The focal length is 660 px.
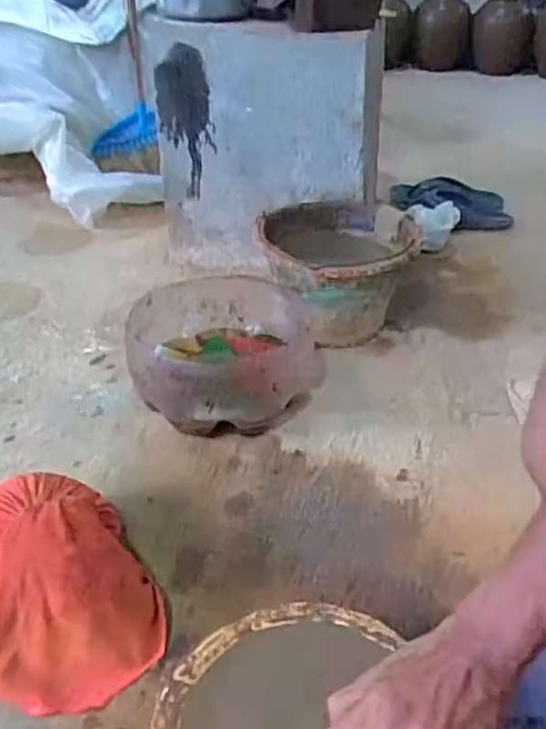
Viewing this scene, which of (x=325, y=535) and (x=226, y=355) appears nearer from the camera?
(x=325, y=535)

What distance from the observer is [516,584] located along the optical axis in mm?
444

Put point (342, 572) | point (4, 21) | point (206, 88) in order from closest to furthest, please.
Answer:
1. point (342, 572)
2. point (206, 88)
3. point (4, 21)

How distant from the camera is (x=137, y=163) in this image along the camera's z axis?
1.56 meters

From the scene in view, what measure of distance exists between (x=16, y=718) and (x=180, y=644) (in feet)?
0.49

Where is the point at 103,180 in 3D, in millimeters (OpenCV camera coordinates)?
(-353, -383, 1388)

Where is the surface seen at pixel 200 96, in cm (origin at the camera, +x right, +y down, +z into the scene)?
(-12.0, -44.2, 110.0)

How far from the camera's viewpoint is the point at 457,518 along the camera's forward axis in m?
0.74

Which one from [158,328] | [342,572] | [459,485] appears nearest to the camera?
[342,572]

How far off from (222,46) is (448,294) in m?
0.57

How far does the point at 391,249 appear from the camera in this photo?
1067 millimetres

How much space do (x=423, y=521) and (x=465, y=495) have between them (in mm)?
68

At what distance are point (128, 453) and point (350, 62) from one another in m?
0.66

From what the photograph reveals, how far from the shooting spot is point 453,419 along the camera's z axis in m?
0.89

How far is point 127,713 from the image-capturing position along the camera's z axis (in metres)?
0.55

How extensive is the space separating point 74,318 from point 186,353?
26.2 cm

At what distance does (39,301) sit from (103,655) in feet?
2.37

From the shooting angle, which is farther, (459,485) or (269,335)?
(269,335)

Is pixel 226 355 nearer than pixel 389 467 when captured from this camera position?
No

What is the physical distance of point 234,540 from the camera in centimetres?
70.9

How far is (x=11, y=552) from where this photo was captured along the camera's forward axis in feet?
1.91

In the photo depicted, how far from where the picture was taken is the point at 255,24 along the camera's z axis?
1.04m

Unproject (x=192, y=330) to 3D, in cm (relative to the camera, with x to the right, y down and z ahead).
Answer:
(-12.0, -5.1, 98.6)
